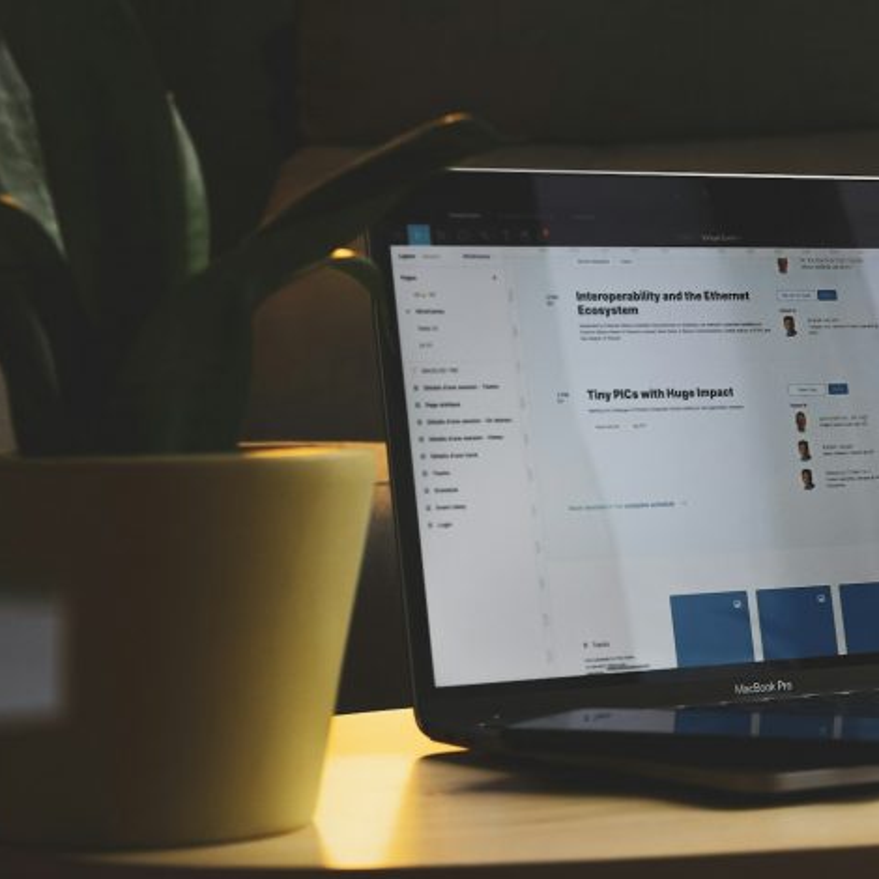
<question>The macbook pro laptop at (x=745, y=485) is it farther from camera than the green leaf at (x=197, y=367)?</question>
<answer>yes</answer>
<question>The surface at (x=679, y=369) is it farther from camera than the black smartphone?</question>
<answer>yes</answer>
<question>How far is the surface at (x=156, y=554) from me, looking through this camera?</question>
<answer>Somewhere near 911 millimetres.</answer>
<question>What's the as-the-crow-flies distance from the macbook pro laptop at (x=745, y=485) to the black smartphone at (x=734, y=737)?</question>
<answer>Around 240 millimetres, point to point.</answer>
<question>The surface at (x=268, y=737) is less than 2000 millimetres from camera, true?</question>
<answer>yes</answer>
